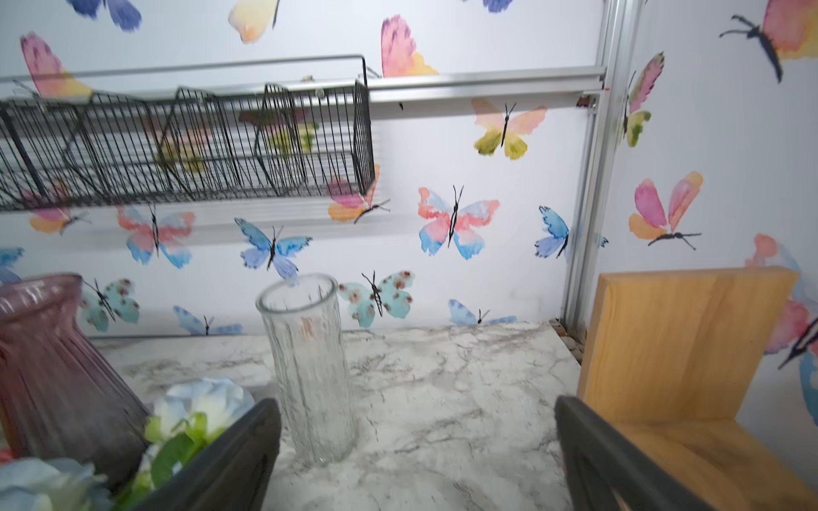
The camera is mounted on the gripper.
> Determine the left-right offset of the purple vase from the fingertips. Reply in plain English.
Something like 12.6 inches left.
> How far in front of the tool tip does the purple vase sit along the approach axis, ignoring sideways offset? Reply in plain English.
Close to 4.5 inches.
